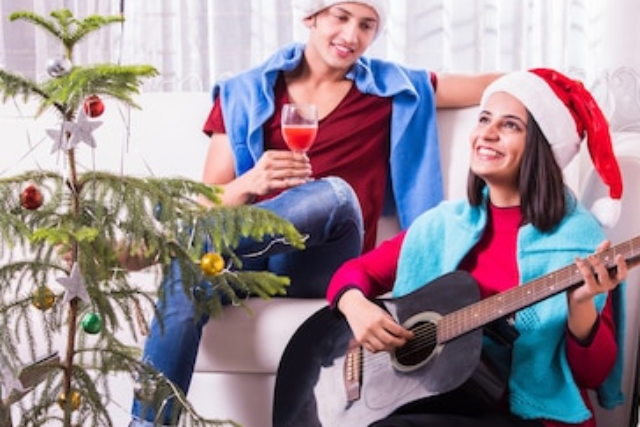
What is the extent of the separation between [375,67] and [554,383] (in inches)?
40.8

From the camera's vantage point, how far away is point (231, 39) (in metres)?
3.95

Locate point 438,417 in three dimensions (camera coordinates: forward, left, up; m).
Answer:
(2.51, -0.22, -0.38)

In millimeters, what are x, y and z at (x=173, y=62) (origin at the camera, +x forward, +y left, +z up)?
(3974, 427, 440)

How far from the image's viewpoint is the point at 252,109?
126 inches

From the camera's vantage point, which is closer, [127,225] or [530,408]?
[127,225]

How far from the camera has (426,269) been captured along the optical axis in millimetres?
2722

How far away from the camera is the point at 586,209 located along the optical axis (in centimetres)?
274

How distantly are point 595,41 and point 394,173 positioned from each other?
0.81m

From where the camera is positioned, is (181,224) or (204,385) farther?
(204,385)

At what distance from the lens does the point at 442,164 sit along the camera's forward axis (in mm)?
3259

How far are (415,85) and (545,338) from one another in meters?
0.91

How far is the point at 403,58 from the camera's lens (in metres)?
3.81

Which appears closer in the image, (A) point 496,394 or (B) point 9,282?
(B) point 9,282

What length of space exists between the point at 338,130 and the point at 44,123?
84cm

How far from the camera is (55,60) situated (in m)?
2.01

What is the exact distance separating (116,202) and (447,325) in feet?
2.42

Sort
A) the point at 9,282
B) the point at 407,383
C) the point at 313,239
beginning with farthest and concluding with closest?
the point at 313,239
the point at 407,383
the point at 9,282

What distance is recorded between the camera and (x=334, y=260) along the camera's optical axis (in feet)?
9.89

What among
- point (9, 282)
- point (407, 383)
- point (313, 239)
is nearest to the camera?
point (9, 282)

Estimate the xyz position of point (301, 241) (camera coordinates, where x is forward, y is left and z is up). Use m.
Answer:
(2.12, 0.03, -0.04)

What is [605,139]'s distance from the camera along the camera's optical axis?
105 inches

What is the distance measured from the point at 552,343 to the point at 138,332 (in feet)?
3.19
